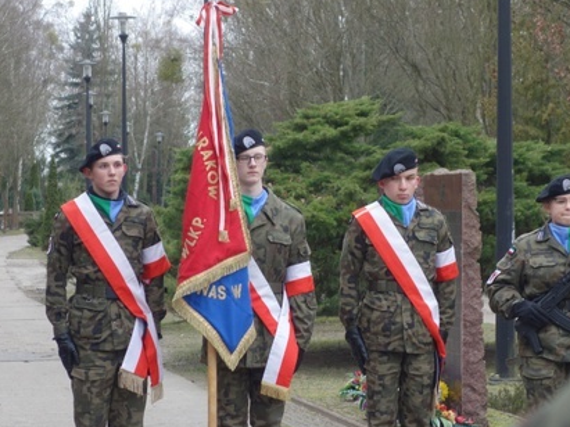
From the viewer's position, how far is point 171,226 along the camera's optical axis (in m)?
17.5

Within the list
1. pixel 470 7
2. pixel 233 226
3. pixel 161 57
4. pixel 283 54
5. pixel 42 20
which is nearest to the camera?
pixel 233 226

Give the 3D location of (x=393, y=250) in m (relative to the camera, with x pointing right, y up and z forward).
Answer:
(0.58, -0.20, 8.14)

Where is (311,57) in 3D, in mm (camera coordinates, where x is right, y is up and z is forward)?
(588, 3479, 34112)

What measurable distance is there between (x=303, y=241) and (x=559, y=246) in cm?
140

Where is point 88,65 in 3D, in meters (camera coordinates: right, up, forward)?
(-4.87, 3.65, 37.85)

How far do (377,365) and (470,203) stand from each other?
3.53 meters

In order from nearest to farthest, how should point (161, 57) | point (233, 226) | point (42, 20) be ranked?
point (233, 226)
point (42, 20)
point (161, 57)

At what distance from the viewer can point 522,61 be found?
3254cm

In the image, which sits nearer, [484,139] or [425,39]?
[484,139]

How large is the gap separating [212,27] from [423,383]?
224 centimetres

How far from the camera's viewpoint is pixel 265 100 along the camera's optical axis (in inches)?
1474

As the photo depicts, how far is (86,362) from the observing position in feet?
25.4

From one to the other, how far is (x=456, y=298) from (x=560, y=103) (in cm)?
2034

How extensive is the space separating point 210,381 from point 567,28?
17.9 meters

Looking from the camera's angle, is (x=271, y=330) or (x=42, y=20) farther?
(x=42, y=20)

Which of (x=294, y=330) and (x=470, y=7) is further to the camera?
(x=470, y=7)

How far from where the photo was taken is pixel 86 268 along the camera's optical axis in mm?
7808

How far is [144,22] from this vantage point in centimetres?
7966

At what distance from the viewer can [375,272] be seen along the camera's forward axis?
821cm

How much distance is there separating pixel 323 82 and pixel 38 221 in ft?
101

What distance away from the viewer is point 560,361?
8.10 meters

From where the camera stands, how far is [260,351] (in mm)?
8085
